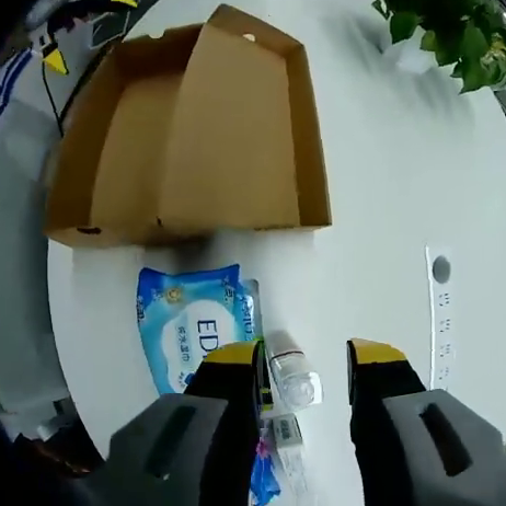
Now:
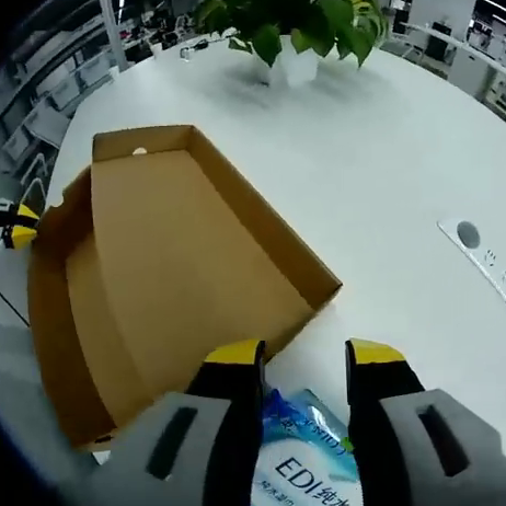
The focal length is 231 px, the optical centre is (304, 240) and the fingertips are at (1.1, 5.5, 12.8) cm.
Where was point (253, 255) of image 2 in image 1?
[284, 167]
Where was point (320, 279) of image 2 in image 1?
[318, 212]
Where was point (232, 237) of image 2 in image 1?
[280, 143]
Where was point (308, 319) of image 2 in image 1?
[286, 227]
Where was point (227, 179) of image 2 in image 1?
[302, 99]
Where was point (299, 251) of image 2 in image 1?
[319, 184]
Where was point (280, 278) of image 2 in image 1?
[292, 194]
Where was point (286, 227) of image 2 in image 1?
[322, 163]
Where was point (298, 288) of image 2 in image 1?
[300, 208]
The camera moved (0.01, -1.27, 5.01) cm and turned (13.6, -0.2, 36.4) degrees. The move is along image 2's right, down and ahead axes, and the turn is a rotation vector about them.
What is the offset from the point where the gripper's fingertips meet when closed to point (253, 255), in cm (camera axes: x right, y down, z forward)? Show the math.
Match in image 1: (284, 167)
Lens distortion: too large to triangulate
Depth: about 21.6 cm
Right of the camera: about -4.9 cm
Down from the camera: about 1.5 cm
Offset = (right, down, depth) - fingertips = (-4.9, 1.5, 21.6) - (1.1, 5.5, 12.8) = (-6.0, -4.0, 8.8) cm
If I closed now, would that point be between the fingertips? no
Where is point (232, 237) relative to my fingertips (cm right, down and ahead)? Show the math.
Match in image 1: (280, 143)
Lens distortion: too large to triangulate
Depth: about 22.1 cm
Right of the camera: about -7.1 cm
Down from the camera: about -0.3 cm
Offset = (right, down, depth) - fingertips = (-7.1, -0.3, 22.1) - (1.1, 5.5, 12.8) = (-8.2, -5.8, 9.3) cm
If I closed now, would that point be between the fingertips? no
